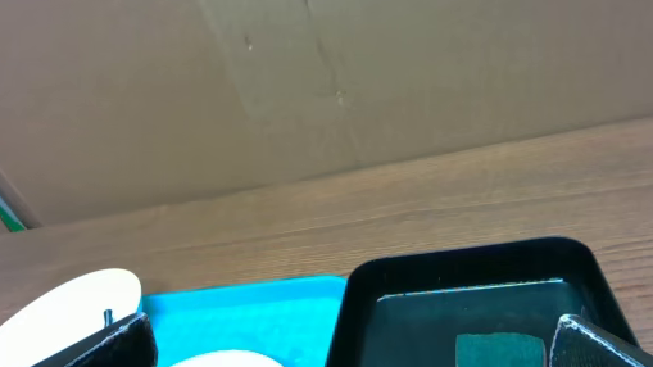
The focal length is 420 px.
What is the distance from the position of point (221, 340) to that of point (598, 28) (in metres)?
0.548

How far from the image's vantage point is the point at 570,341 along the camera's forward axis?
8.5 cm

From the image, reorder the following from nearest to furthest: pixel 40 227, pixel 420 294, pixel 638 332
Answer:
pixel 638 332 < pixel 420 294 < pixel 40 227

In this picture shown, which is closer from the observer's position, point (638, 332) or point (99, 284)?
point (638, 332)

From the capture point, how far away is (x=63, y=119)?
751 mm

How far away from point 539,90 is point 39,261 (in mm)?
827

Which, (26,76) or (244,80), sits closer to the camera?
(244,80)

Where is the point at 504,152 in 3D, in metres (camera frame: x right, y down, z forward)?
(0.241, -0.042, 0.548)

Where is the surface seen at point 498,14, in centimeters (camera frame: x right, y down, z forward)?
(21.3, -20.8, 50.0)

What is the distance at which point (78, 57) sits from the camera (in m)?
0.675

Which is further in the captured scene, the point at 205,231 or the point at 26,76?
the point at 26,76

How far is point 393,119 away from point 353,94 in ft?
0.224

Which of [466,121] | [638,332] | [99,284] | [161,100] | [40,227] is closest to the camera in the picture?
[638,332]

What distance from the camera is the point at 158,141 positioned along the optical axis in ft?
2.371

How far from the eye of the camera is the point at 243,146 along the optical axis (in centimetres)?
68.5

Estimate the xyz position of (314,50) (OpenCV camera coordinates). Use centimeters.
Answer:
(-1.5, -18.4, 57.8)

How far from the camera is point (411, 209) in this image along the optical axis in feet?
1.622

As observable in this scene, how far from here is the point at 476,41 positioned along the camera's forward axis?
20.50 inches

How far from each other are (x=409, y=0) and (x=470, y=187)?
0.809 ft

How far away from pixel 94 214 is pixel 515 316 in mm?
821

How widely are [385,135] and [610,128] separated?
11.68 inches

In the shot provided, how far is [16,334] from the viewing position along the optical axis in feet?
1.536

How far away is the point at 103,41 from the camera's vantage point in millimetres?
651
